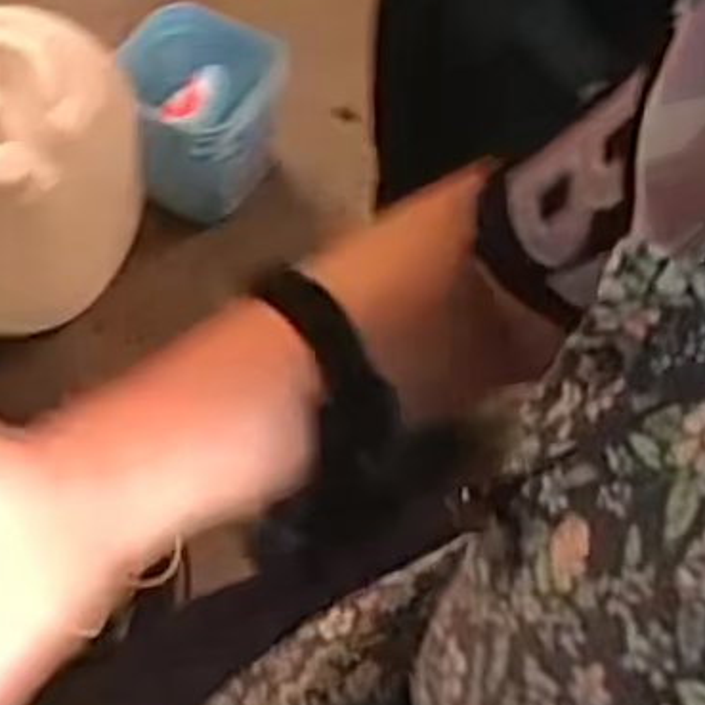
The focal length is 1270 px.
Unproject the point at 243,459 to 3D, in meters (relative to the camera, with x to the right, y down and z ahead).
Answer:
(-0.038, 0.037, 0.444)

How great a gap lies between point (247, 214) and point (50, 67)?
0.468 metres

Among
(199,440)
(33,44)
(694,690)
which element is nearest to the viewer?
(694,690)

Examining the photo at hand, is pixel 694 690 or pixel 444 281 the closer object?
pixel 694 690

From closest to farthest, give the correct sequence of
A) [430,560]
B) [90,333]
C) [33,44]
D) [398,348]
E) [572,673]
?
[572,673] → [398,348] → [430,560] → [33,44] → [90,333]

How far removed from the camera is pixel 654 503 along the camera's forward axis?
0.301 meters

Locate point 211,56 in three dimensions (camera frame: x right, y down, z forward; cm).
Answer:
(-19.5, -41.1, 172.7)

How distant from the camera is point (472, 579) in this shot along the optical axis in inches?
15.08

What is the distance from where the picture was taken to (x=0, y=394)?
63.72 inches

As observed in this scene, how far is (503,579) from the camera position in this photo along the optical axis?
358mm

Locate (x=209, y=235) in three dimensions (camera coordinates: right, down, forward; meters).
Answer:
(-0.203, -0.166, 1.785)

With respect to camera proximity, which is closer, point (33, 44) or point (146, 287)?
point (33, 44)

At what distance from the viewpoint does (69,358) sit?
1.665m

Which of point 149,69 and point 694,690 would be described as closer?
point 694,690

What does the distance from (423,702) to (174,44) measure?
142.4cm

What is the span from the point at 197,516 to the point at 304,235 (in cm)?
150.4

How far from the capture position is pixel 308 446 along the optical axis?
46.5cm

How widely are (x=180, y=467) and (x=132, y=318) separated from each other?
129.2 cm

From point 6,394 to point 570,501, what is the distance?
138.2 cm

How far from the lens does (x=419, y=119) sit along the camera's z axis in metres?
1.275

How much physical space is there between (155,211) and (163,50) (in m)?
0.221

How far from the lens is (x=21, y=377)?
163.4 cm

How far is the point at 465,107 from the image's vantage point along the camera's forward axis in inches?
50.05
